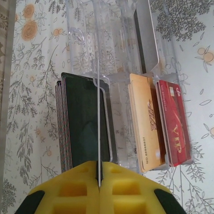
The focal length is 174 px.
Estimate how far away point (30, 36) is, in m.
0.329
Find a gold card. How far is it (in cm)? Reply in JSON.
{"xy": [146, 126], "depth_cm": 17.0}
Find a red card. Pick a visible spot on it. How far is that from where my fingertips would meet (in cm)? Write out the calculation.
Where the fingertips would meet: at (99, 170), depth: about 9.4 cm
Red card: at (173, 126), depth: about 17.8 cm
Ahead = object depth - fingertip depth = 17.8 - 9.4 = 8.4 cm
Right of the fingertips: about 7.8 cm
Down from the fingertips: about -1.4 cm
Straight-line distance = sqrt(ahead^2 + right^2 + down^2) = sqrt(8.4^2 + 7.8^2 + (-1.4)^2) = 11.5 cm
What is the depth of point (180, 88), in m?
0.211
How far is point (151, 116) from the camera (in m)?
0.179
